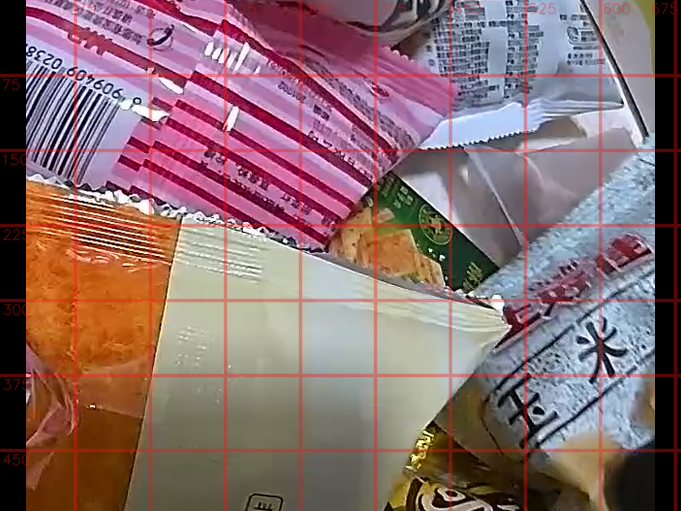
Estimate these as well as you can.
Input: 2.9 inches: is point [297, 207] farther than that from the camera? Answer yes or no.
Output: yes
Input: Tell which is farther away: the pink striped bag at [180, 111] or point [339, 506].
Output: Probably the pink striped bag at [180, 111].
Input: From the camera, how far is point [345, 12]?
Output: It's roughly 5.0 inches from the lens.
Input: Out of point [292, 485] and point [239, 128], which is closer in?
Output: Point [292, 485], I think.
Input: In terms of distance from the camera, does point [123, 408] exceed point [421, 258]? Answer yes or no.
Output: no
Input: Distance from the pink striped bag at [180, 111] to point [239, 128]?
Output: Approximately 0.5 inches.
